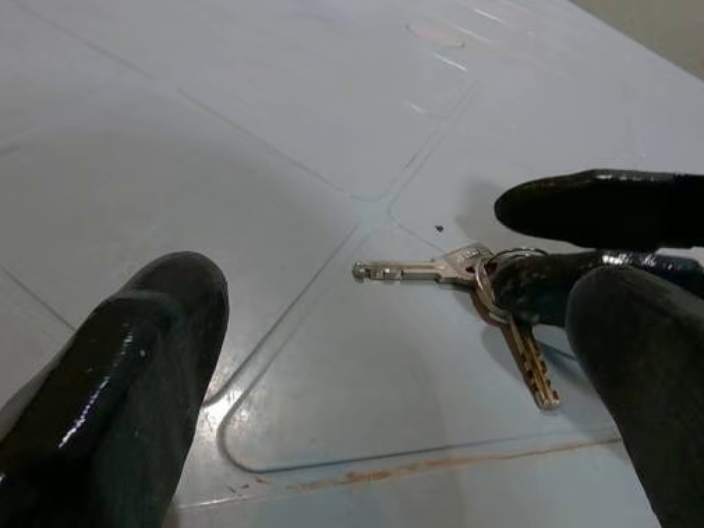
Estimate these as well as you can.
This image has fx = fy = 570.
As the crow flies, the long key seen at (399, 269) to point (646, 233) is 3.5 inches.
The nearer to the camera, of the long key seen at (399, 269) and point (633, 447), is point (633, 447).
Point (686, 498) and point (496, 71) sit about 14.6 inches from each other.
